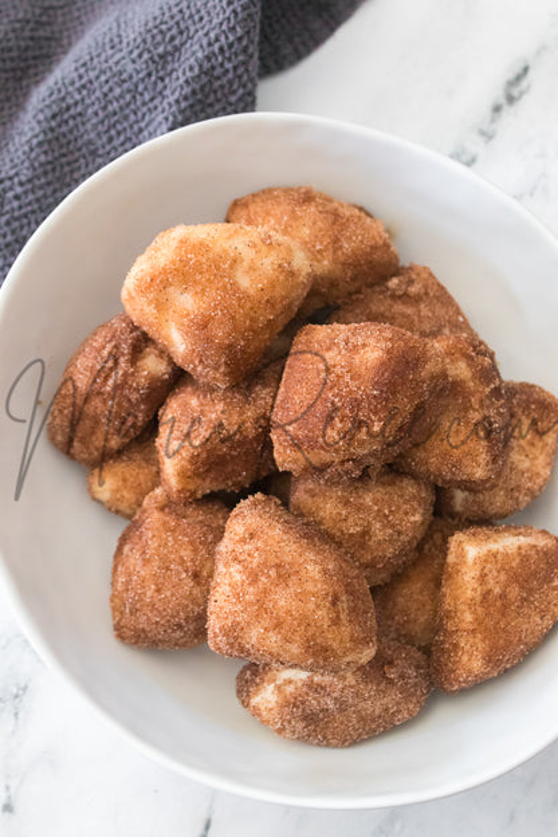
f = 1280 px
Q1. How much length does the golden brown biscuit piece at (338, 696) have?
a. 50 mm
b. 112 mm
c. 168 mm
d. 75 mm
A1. a. 50 mm

